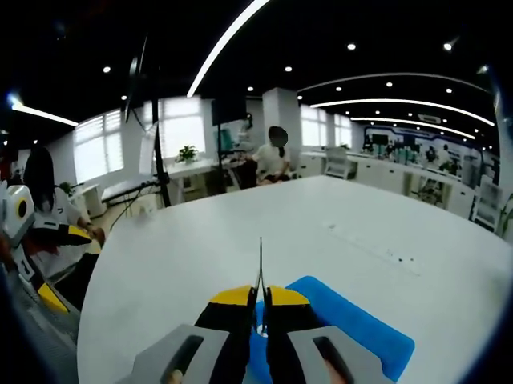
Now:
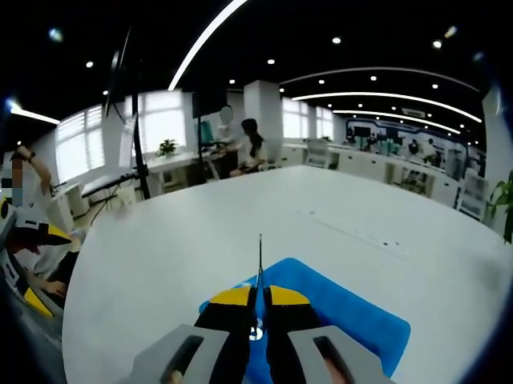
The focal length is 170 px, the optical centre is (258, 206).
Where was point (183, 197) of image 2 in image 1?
[204, 206]
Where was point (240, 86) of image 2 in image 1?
[258, 94]
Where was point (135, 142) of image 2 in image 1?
[156, 150]
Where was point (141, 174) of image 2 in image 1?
[162, 182]
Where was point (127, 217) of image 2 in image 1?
[148, 224]
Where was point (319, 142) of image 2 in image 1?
[338, 151]
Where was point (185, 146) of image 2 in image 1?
[205, 152]
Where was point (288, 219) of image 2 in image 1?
[308, 233]
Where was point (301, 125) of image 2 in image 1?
[320, 132]
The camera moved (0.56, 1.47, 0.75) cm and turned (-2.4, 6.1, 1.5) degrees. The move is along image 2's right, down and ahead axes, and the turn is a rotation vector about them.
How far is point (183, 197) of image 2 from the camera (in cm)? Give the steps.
In image 1: (204, 206)
Lens distortion: small
Without the rotation = (204, 206) rotated by (2.4, -6.1, -1.5) degrees = (183, 200)
Disparity in y = 200 - 197 = 3 px, too small to triangulate
Depth by eye ≈ 56.6 cm
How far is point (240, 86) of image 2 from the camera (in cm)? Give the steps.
In image 1: (258, 94)
Lens distortion: too large to triangulate
Depth by eye ≈ 386.1 cm
